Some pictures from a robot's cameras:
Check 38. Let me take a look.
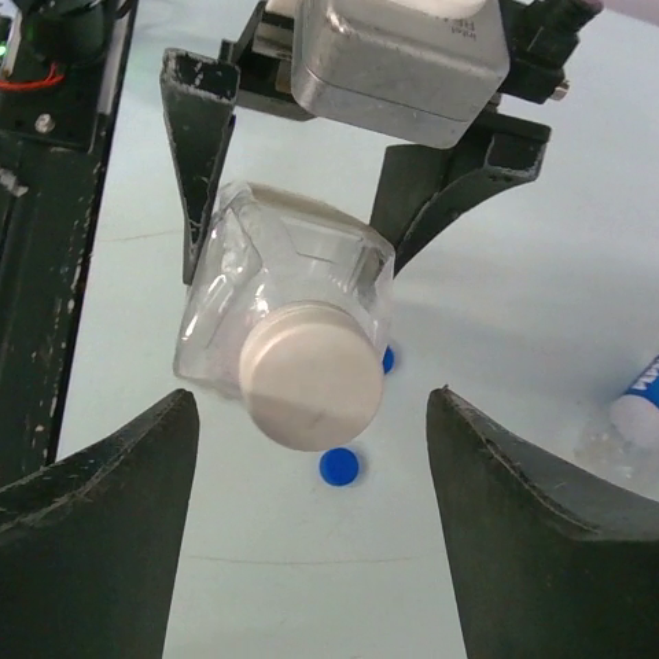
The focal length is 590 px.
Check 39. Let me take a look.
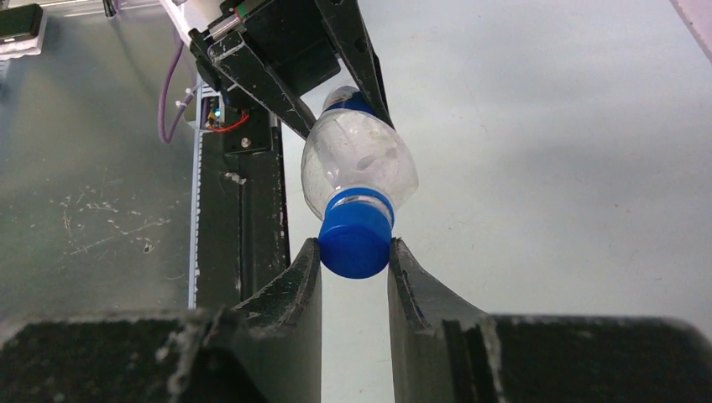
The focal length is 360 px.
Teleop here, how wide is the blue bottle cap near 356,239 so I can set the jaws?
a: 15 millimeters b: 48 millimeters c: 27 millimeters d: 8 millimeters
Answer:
c
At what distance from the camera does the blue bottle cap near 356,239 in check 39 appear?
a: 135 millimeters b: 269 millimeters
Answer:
a
